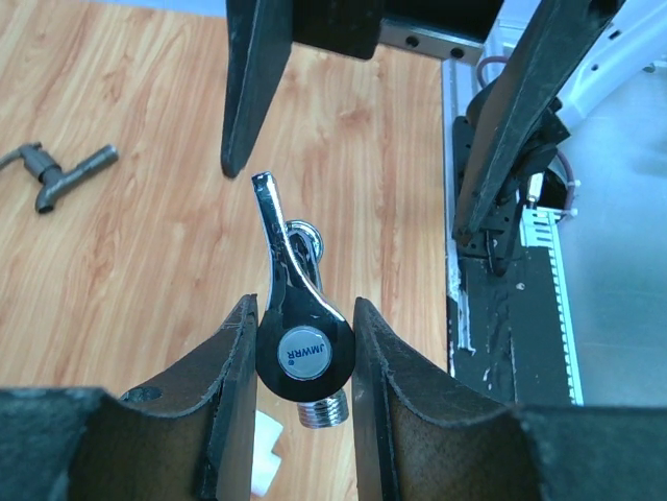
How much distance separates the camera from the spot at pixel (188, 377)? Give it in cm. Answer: 8.1 cm
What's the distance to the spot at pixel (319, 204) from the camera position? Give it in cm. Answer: 52.0 cm
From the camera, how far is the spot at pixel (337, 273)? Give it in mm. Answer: 483 mm
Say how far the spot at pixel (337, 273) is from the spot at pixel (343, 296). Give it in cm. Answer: 2.7 cm
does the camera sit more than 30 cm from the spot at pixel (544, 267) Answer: yes
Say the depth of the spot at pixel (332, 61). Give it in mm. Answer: 628 mm
